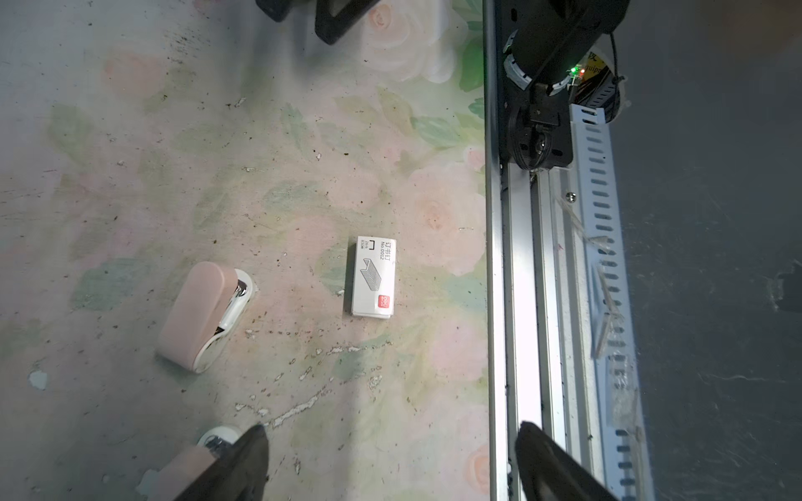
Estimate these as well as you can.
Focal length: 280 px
<question>Should the camera swing left or right to bring the stapler toward the centre of the view?</question>
<answer>left</answer>
<question>To slide the stapler to the nearest side edge of the photo, which way should it move, right or left?</question>
<answer>left</answer>
